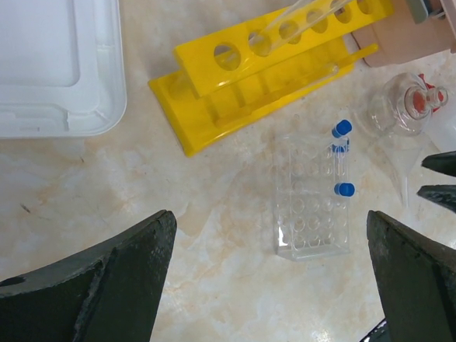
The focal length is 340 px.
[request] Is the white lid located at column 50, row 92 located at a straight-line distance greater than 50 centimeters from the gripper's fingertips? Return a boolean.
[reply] false
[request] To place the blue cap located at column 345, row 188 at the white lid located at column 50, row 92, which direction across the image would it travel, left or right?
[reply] left
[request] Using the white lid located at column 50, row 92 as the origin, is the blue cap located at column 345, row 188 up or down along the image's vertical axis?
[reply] down
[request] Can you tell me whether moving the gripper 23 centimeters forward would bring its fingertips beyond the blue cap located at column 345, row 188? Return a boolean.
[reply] true
